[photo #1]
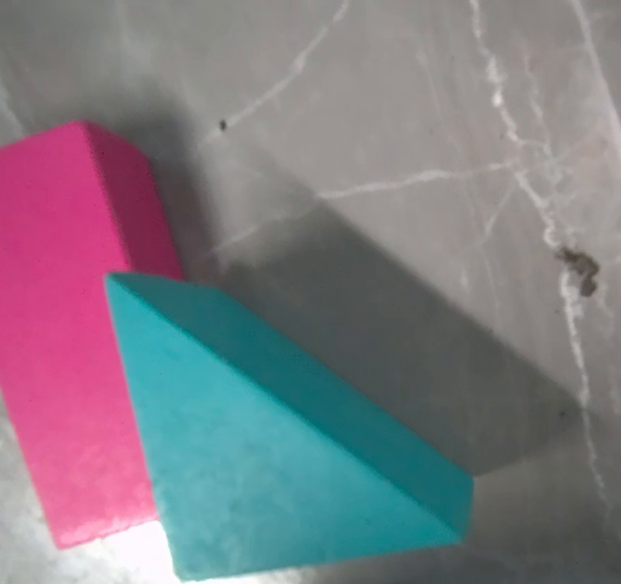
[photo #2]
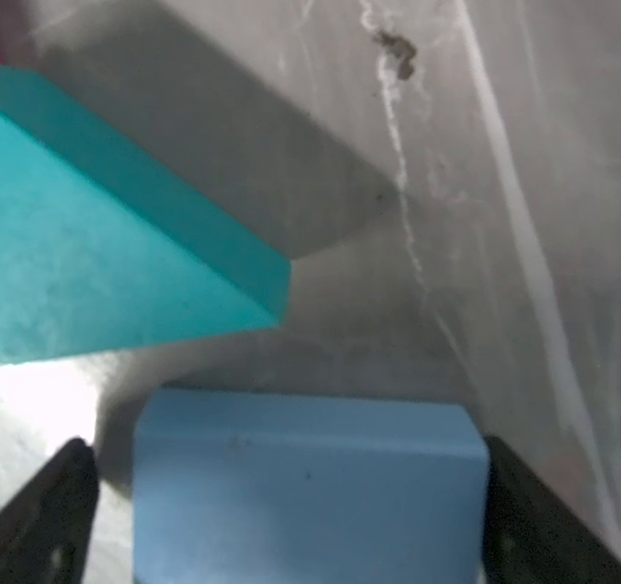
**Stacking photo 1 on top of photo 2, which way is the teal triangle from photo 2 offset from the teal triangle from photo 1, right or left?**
left

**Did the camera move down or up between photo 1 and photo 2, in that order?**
down

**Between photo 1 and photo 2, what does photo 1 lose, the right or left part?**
right

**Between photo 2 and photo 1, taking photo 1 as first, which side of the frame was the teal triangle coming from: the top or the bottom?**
the bottom

